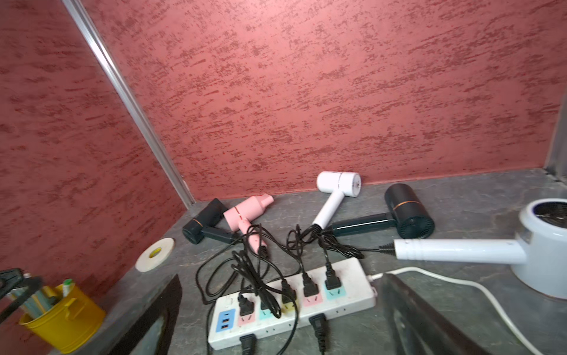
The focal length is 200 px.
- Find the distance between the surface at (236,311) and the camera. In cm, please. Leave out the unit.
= 37.6
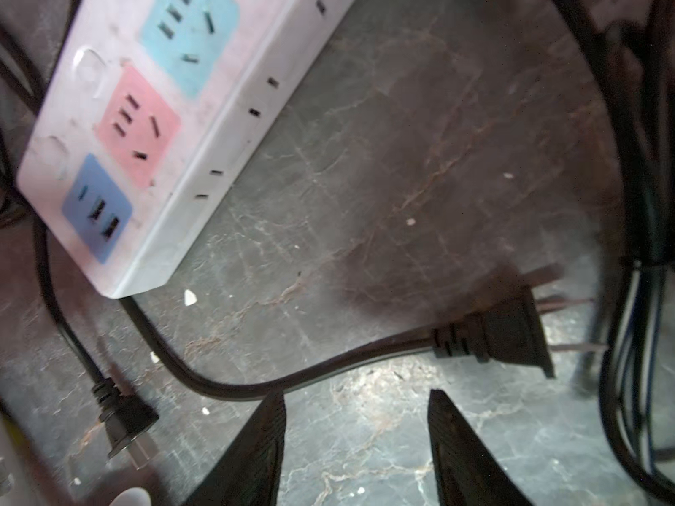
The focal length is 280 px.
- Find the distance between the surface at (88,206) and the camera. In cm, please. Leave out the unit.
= 13.4
